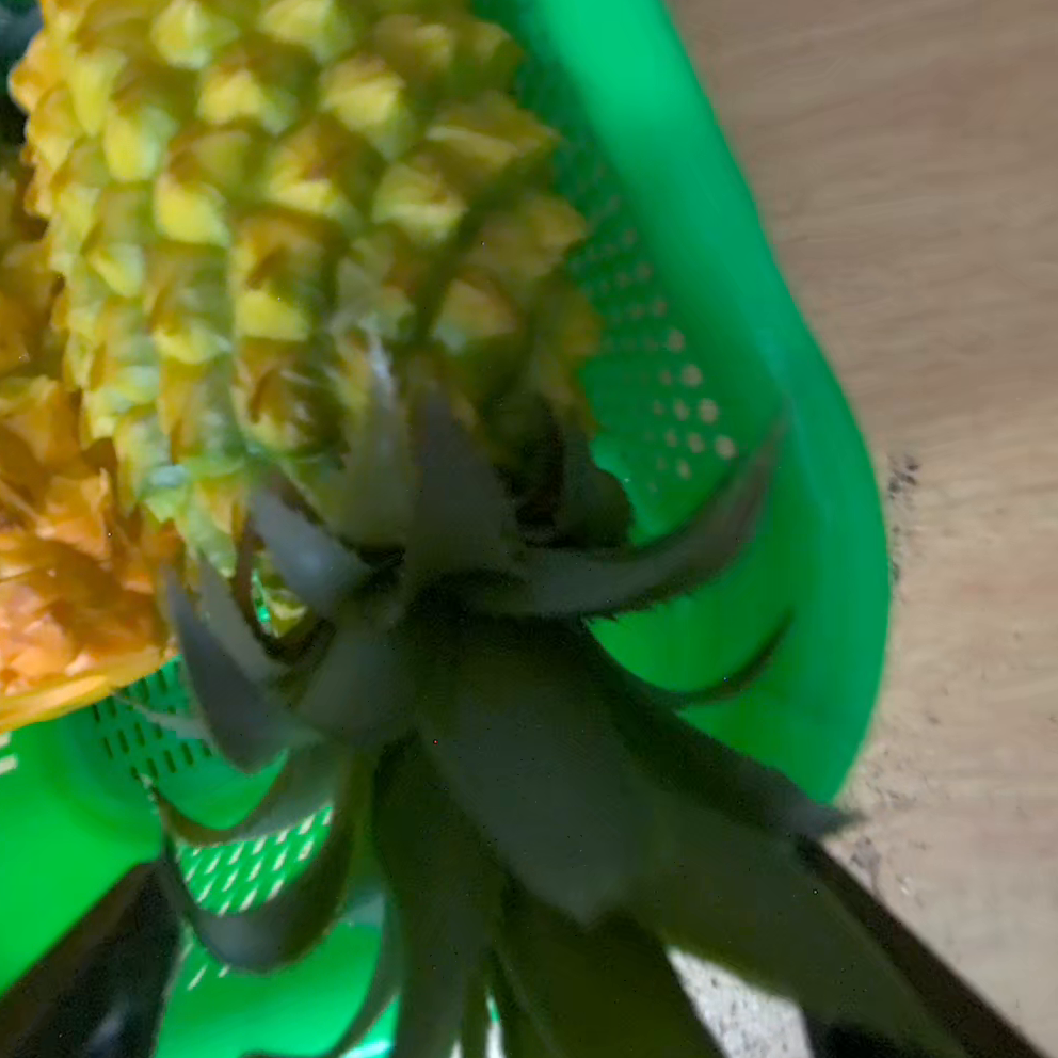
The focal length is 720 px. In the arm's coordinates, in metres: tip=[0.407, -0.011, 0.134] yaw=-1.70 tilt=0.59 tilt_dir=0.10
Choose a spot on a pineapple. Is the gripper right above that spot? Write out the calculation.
Pineapple: pixel (289, 156)
Going straight down, the gripper lands at: (466, 894)
Offset right in the picture ≈ -0.024 m
Offset up in the picture ≈ 0.093 m
Picture right, in the arm's axes = (cos(yaw), sin(yaw)) = (cos(-1.70), sin(-1.70)) = (-0.129, -0.992)
Picture up, in the arm's axes = (-sin(yaw), cos(yaw)) = (0.992, -0.129)
Move = offset right * picture right + offset up * picture up = -0.024 * (-0.129, -0.992) + 0.093 * (0.992, -0.129) = (0.095, 0.012) m
New position = tip + move = (0.407, -0.011) + (0.095, 0.012) = (0.502, 0.001) m
Distance to move = sqrt(0.095^2 + 0.012^2) = 0.096 m
Lined up (within 0.02 m)? 0.096 >= 0.02, so no
